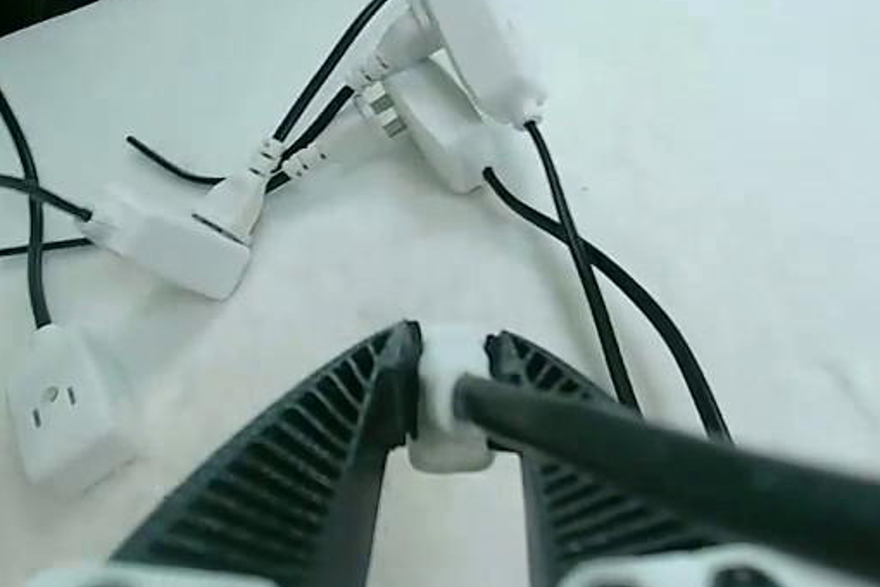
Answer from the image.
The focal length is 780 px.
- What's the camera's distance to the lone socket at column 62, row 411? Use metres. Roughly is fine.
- 0.23 m
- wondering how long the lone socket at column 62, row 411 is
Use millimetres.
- 53 mm
